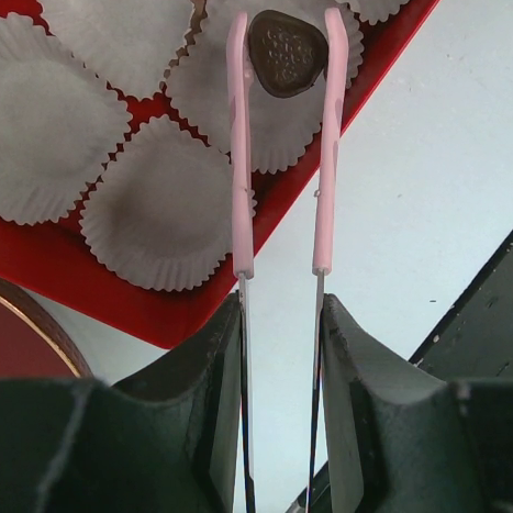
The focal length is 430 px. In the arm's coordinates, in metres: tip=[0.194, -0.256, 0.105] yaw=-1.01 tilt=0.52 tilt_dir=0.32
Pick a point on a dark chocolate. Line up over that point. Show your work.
Dark chocolate: pixel (288, 48)
Spot straight below the gripper: (261, 220)
Gap right in the picture ≈ 0.008 m
Gap up in the picture ≈ 0.084 m
Picture right, in the arm's axes = (cos(yaw), sin(yaw)) = (cos(-1.01), sin(-1.01)) = (0.532, -0.847)
Picture up, in the arm's axes = (-sin(yaw), cos(yaw)) = (0.847, 0.532)
Move = gap right × picture right + gap up × picture up = 0.008 × (0.532, -0.847) + 0.084 × (0.847, 0.532) = (0.075, 0.038) m
New position = tip + move = (0.194, -0.256) + (0.075, 0.038) = (0.269, -0.218) m
Length of the move = √(0.075² + 0.038²) = 0.084 m
Lined up to begin with (within 0.02 m)? 0.084 ≥ 0.02, so no
